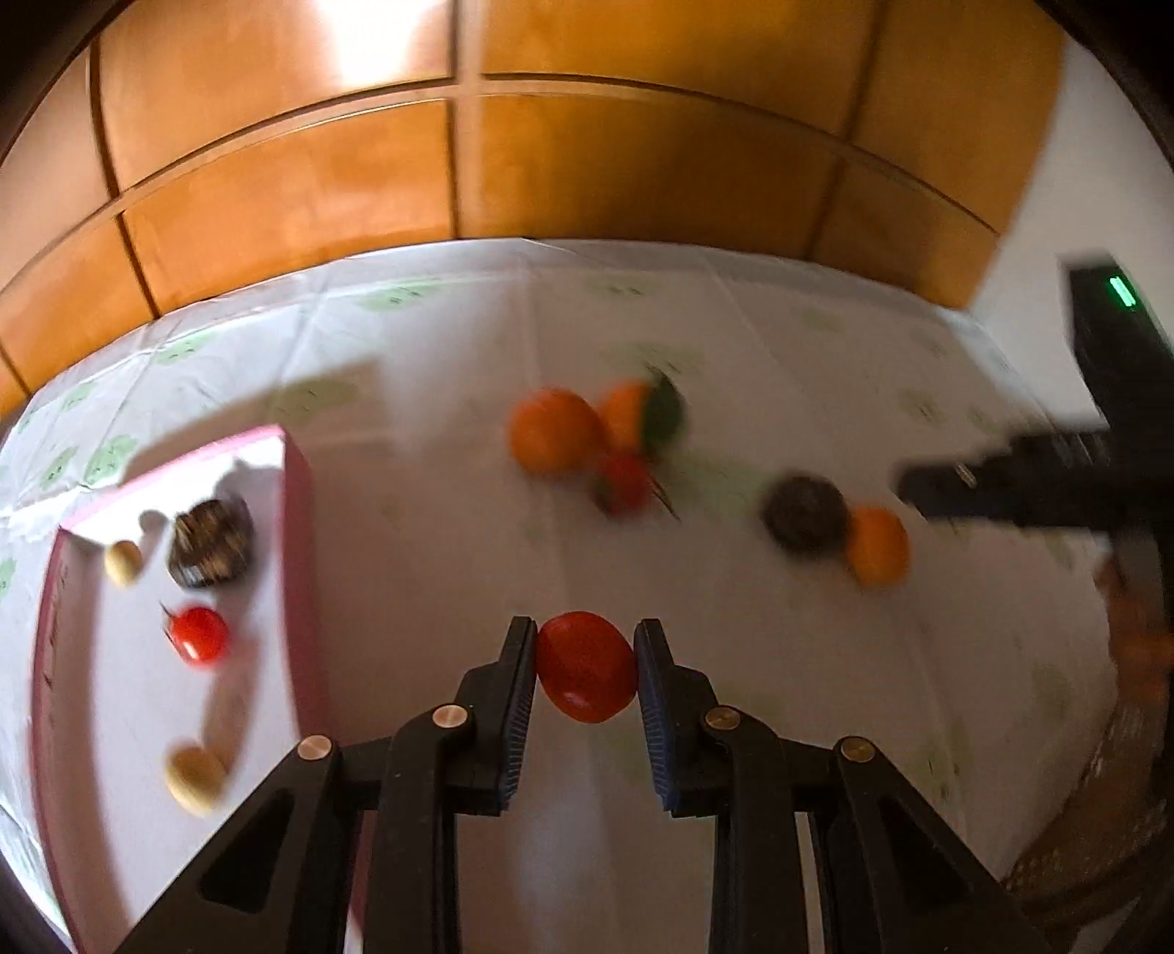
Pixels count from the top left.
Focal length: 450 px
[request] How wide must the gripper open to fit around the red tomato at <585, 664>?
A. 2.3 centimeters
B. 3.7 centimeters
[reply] A
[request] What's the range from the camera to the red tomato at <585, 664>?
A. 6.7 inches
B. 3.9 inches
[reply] B
